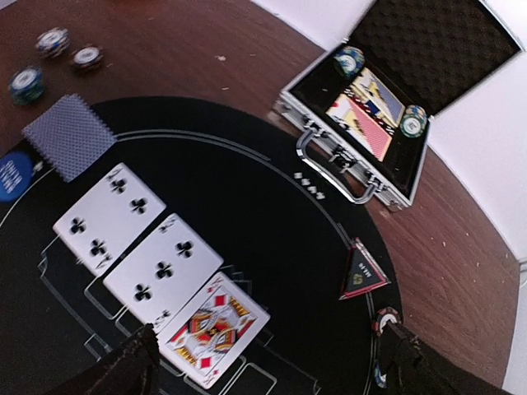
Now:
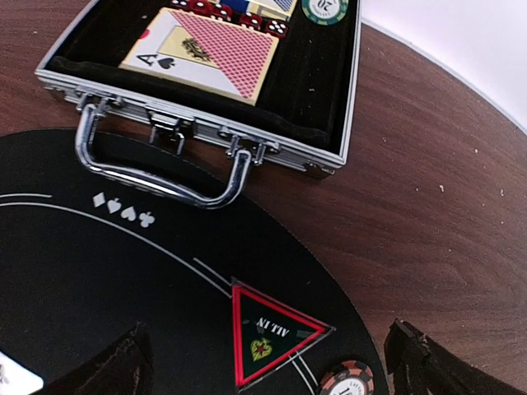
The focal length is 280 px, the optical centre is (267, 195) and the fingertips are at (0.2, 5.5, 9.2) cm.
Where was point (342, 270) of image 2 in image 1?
[394, 259]
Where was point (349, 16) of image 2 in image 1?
[422, 137]
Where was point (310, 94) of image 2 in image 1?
[396, 171]
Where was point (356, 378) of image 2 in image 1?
[393, 316]
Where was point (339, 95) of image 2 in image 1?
[412, 175]
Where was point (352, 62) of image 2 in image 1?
[420, 162]
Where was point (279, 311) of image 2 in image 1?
[370, 263]
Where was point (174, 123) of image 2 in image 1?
[351, 158]
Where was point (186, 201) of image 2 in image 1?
[345, 195]
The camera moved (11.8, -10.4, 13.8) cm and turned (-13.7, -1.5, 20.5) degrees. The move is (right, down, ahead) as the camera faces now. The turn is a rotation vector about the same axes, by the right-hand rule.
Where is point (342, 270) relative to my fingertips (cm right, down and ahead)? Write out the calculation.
Same point in image 1: (394, 259)
Lens distortion: significant, but it mostly cancels in the depth
Corrected for the turn = (394, 259) rotated by (13.7, 1.5, -20.5) degrees = (405, 143)
Shift in y = 143 − 270 = -127 px
Pixels from centre = 143 − 195 = -52 px
Depth = (focal length × move down − pixels from centre × move ahead) ÷ shift = (280 × (-10.4) − (-52) × 13.8) ÷ (-127) = (-2912 − (-717.6)) ÷ (-127) = -2194.4 ÷ (-127) = 17.3 cm
Right of the camera ≈ 4.9 cm
Down from the camera ≈ 4.8 cm
Offset = (right, down, depth) − fingertips = (4.9, 4.8, 17.3) − (0.2, 5.5, 9.2) = (4.7, -0.7, 8.1) cm
Is that point where the fingertips would close? no
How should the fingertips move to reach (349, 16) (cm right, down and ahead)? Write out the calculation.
Same point in image 1: (422, 137)
Lens distortion: too large to triangulate
Depth by eye ≈ 20.0 cm
Right of the camera ≈ 7.1 cm
Down from the camera ≈ -15.5 cm
Offset = (right, down, depth) − fingertips = (7.1, -15.5, 20.0) − (0.2, 5.5, 9.2) = (6.9, -21.0, 10.8) cm
Is that point where the fingertips would close? no
